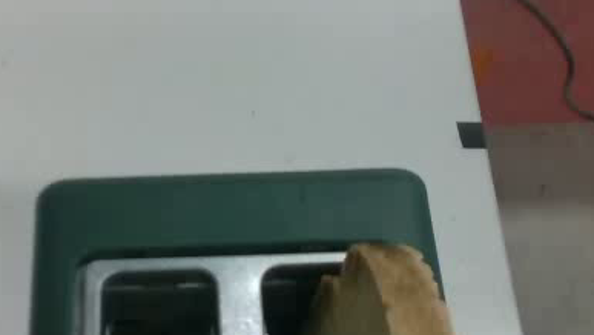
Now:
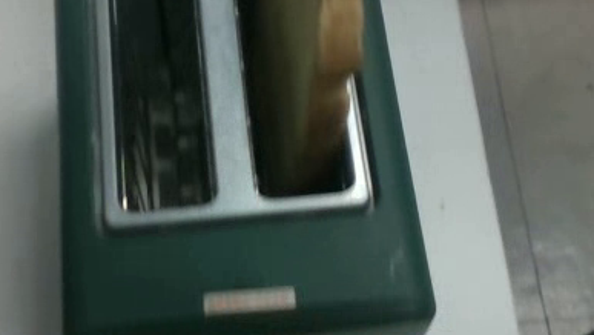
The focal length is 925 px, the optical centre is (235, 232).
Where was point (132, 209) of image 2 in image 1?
out of view
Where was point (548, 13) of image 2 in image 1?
[568, 230]
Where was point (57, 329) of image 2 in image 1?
out of view
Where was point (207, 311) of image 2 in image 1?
out of view
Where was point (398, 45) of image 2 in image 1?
out of view
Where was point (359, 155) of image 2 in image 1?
out of view
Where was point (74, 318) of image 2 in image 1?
out of view
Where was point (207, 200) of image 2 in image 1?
out of view
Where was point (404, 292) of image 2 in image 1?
out of view
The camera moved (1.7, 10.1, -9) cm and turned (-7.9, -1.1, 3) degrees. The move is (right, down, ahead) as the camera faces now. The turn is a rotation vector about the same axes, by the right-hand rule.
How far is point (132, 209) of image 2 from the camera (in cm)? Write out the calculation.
In image 1: out of view, so can't triangulate
Depth ≈ 33.4 cm
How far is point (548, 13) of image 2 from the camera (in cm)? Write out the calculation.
In image 1: (568, 230)
Lens distortion: small
With the camera's turn undone = (568, 230) rotated by (7.9, 1.1, -3) degrees = (588, 83)
Parallax in y = 83 - 13 = 70 px
Pixels from centre = 83 - 232 = -149 px
Depth = (focal length * move down - pixels from centre * move ahead) / parallax = (925 * 10.1 - (-149) * (-9)) / 70 = (9342.5 - 1341) / 70 = 8001.5 / 70 = 114.3 cm
